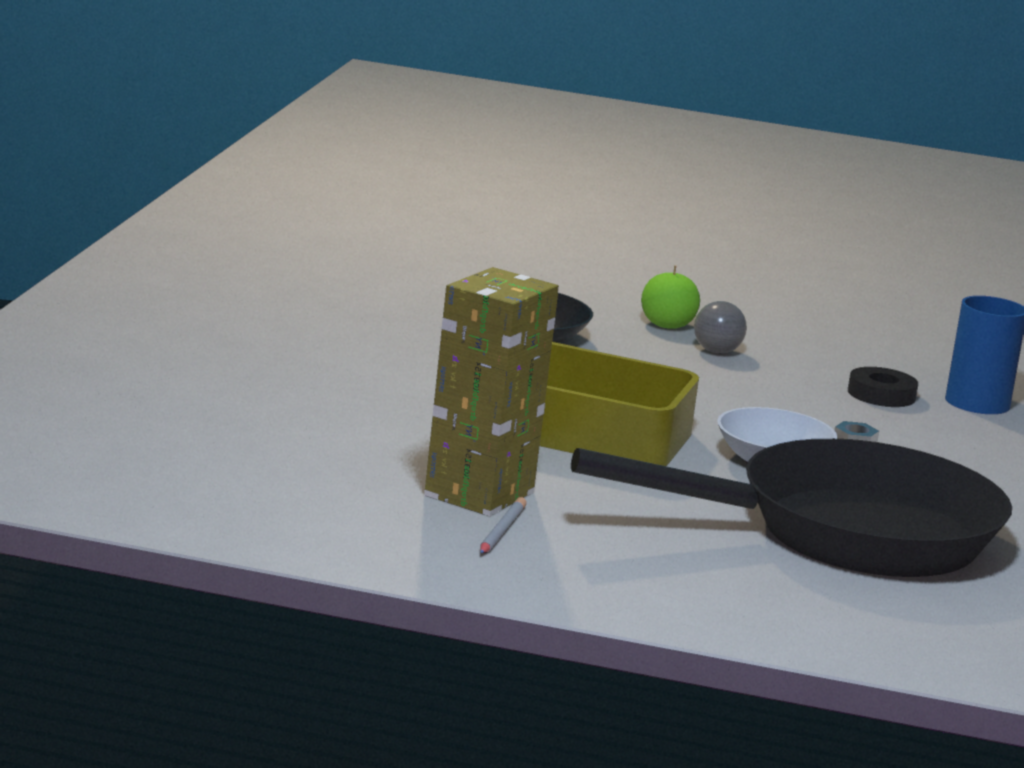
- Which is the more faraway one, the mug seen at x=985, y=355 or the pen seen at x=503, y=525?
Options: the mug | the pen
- the mug
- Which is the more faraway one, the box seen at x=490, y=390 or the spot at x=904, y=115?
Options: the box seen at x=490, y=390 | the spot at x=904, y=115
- the spot at x=904, y=115
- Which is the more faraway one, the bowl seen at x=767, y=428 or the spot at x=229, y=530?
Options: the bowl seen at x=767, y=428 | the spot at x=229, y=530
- the bowl seen at x=767, y=428
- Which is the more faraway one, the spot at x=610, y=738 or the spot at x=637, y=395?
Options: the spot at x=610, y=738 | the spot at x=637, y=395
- the spot at x=610, y=738
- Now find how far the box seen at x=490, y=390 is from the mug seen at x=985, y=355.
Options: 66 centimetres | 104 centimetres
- 66 centimetres
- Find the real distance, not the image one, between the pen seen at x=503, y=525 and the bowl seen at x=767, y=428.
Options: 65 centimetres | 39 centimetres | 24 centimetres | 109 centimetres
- 39 centimetres
